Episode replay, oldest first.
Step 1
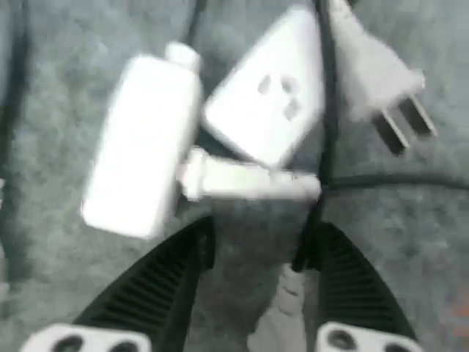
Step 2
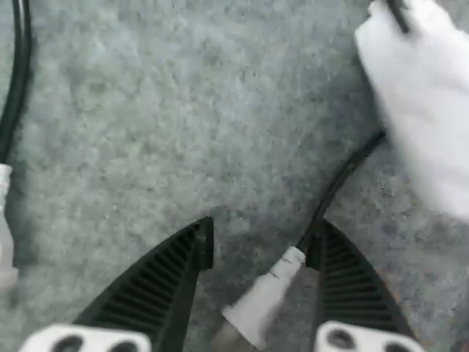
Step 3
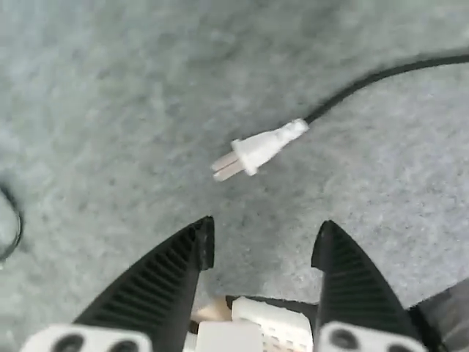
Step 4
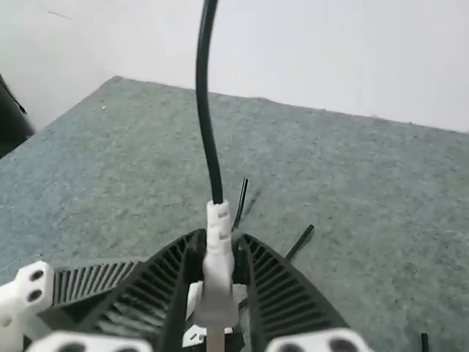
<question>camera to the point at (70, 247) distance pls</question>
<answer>0.406 m.</answer>
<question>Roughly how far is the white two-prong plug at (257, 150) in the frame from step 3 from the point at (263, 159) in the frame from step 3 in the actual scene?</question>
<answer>0.006 m.</answer>
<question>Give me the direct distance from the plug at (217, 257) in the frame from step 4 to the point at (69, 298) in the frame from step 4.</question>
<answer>0.075 m.</answer>
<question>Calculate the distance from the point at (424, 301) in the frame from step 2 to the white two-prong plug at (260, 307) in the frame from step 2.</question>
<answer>0.087 m.</answer>
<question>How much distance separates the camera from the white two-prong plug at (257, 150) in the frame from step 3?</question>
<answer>0.178 m.</answer>
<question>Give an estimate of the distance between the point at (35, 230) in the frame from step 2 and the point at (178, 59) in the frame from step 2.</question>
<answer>0.082 m.</answer>
